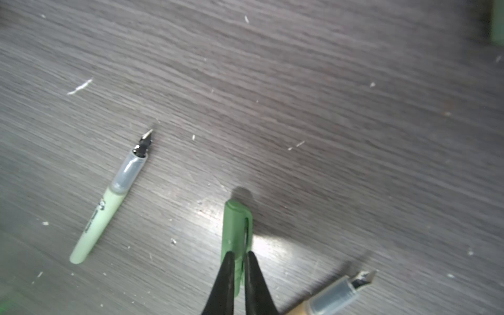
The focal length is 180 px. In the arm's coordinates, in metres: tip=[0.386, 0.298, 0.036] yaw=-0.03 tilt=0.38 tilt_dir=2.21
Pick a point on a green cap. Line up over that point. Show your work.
Green cap: at (236, 226)
Spot straight below the gripper: (243, 245)
Offset right in the picture ~ -0.002 m
Offset up in the picture ~ 0.014 m
Picture right, in the arm's axes = (cos(yaw), sin(yaw)) = (cos(-0.03), sin(-0.03)) = (1.000, -0.030)
Picture up, in the arm's axes = (-sin(yaw), cos(yaw)) = (0.030, 1.000)
Move = offset right * picture right + offset up * picture up = -0.002 * (1.000, -0.030) + 0.014 * (0.030, 1.000) = (-0.002, 0.014) m
Goal = tip + move = (0.386, 0.298) + (-0.002, 0.014) = (0.384, 0.312) m
Length of the move = sqrt((-0.002)**2 + 0.014**2) = 0.014 m
Lined up already (within 0.02 m)? 0.014 < 0.02, so yes
